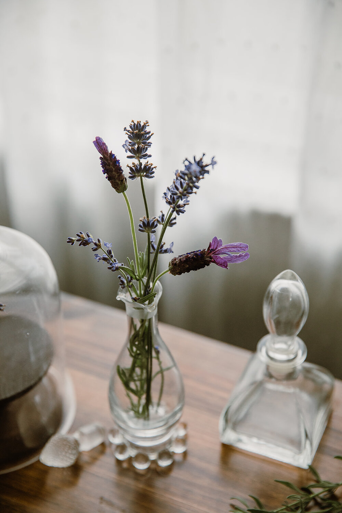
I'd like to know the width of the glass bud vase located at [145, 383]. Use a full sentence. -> The glass bud vase located at [145, 383] is approximately 48 millimetres in width.
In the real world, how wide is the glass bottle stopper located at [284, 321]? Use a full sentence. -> The width of the glass bottle stopper located at [284, 321] is 27 millimetres.
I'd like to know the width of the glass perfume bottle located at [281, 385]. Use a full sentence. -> Edge to edge, the glass perfume bottle located at [281, 385] spans 65 millimetres.
